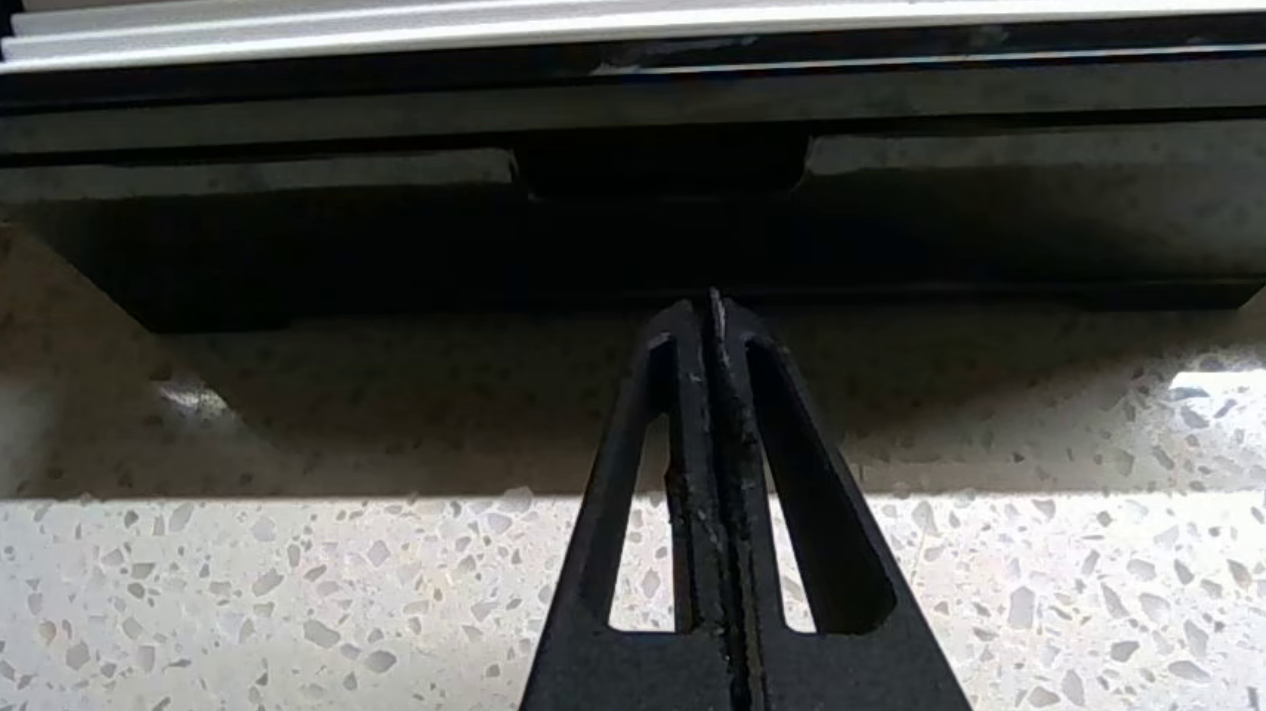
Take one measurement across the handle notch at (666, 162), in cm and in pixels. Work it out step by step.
Actual span ≈ 4.5 cm
Opposite edges: (517, 168), (805, 158)
Span in the image = √((805 − 517)² + (168 − 158)²) = 288 px
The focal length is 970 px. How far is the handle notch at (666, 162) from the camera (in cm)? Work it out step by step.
Distance = focal length × actual span / span in the image = 970 × 4.5 / 288 = 15.2 cm
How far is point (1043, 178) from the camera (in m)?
0.150
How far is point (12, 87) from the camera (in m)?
0.140
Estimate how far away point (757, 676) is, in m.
0.080
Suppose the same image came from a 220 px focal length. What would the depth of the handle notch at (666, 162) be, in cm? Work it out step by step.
Distance = focal length × actual span / span in the image = 220 × 4.5 / 288 = 3.4 cm
